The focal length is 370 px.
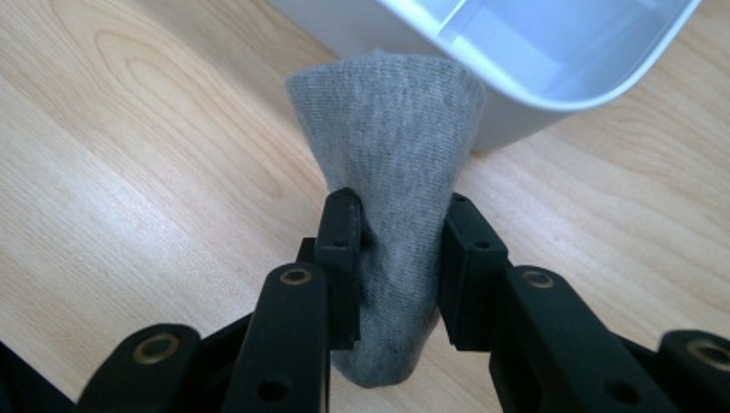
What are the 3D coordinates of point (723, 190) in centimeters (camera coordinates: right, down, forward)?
(19.4, -0.9, 19.9)

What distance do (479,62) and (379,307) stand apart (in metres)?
0.159

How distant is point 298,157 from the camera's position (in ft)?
0.615

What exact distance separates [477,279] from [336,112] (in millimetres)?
46

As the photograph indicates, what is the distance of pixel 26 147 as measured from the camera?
18.2 cm

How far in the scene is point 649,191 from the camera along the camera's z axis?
0.642 ft

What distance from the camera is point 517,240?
18.9 centimetres

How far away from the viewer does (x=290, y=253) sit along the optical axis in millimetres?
183

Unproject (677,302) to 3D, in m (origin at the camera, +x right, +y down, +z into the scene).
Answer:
(0.161, 0.049, 0.190)

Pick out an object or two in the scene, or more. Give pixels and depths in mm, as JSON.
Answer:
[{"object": "grey knitted cloth", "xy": [389, 162], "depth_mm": 80}]

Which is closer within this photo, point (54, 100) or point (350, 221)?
point (350, 221)

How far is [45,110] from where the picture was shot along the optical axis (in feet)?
0.602

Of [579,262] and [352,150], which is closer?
[352,150]

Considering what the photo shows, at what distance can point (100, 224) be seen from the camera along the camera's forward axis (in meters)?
0.180

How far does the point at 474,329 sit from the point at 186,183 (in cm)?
15.7

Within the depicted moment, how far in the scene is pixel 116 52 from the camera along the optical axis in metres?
0.187

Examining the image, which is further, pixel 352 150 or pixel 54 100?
pixel 54 100

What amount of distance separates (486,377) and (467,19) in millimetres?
179
